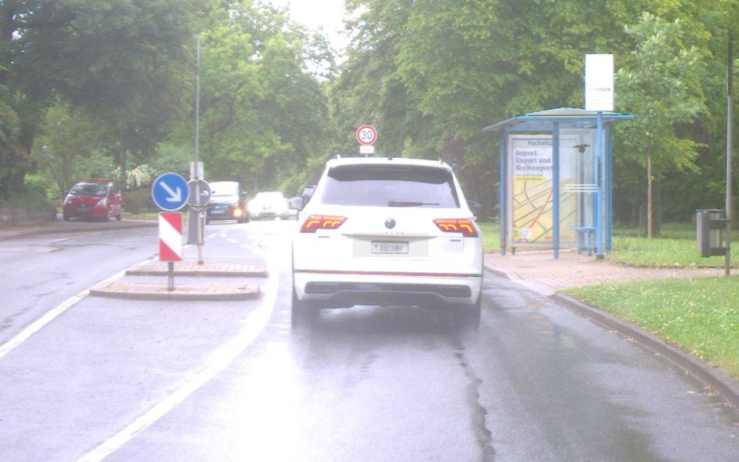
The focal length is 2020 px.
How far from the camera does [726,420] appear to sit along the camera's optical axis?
12.8 metres

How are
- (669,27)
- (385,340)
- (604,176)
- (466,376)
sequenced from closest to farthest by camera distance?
1. (466,376)
2. (385,340)
3. (604,176)
4. (669,27)

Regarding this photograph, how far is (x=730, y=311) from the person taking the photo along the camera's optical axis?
64.8 feet

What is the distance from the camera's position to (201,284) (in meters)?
24.8

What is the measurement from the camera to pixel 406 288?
58.8 feet

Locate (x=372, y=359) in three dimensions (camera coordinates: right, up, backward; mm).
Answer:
(22, -1144, -18148)

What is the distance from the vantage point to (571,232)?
1329 inches

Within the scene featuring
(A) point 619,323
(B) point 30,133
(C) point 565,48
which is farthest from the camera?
(B) point 30,133

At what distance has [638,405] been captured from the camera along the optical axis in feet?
44.1

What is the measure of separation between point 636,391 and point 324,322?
15.2 feet

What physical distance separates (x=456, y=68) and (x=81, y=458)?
37914mm

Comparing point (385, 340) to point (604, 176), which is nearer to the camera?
point (385, 340)

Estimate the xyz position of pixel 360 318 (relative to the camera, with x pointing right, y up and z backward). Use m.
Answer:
(-0.08, -0.78, -18.14)

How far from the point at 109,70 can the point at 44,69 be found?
2371 millimetres

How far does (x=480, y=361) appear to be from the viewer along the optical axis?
59.2 feet

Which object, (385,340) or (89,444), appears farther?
(385,340)

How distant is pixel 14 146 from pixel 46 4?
7.14 metres

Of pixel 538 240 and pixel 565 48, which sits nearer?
pixel 538 240

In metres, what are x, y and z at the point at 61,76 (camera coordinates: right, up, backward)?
(-11.36, 5.64, -74.84)

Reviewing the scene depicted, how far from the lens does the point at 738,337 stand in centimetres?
1664

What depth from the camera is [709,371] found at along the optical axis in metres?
15.2

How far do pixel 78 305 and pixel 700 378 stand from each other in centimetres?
861

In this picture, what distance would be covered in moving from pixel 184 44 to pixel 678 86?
28905 millimetres
